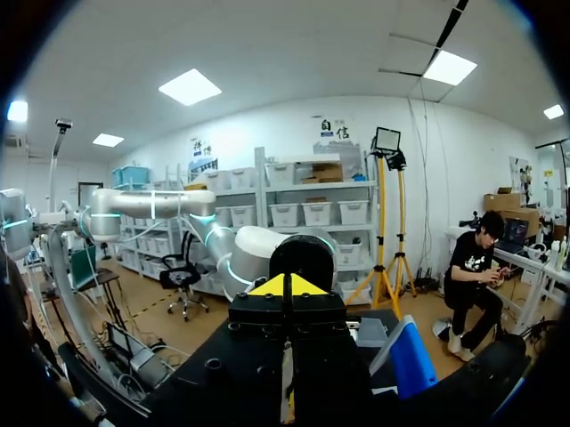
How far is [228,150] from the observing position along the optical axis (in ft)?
8.311

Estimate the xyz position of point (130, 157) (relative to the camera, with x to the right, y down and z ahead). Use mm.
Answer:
(-3750, -1204, 3157)

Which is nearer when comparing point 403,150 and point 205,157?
point 403,150

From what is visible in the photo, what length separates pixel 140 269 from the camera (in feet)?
8.165

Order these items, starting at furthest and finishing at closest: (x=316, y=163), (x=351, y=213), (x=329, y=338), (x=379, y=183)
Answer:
(x=316, y=163) > (x=351, y=213) > (x=379, y=183) > (x=329, y=338)

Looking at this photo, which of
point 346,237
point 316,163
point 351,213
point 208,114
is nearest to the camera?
point 351,213

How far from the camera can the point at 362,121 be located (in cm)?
213.4

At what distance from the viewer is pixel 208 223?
0.576 metres

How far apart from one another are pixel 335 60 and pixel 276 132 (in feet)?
4.026

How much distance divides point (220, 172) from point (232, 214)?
50.7 centimetres

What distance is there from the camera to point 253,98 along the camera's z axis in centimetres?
220.9

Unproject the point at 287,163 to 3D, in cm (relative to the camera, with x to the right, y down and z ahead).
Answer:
(-1.4, -44.5, 184.3)

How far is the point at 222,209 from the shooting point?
2.015 meters

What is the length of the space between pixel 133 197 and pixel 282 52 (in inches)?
69.18

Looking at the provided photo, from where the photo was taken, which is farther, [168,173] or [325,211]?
[168,173]

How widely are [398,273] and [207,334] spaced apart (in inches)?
79.61

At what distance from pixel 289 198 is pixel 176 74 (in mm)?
2025

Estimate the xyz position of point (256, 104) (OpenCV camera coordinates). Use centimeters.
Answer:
(-45.2, -147.5, 237.3)

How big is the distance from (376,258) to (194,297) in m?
2.311

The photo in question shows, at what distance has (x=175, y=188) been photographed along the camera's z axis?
91.44 inches

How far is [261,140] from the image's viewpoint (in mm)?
2421

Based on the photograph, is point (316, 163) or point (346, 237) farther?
point (346, 237)

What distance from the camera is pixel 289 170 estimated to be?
1849 mm
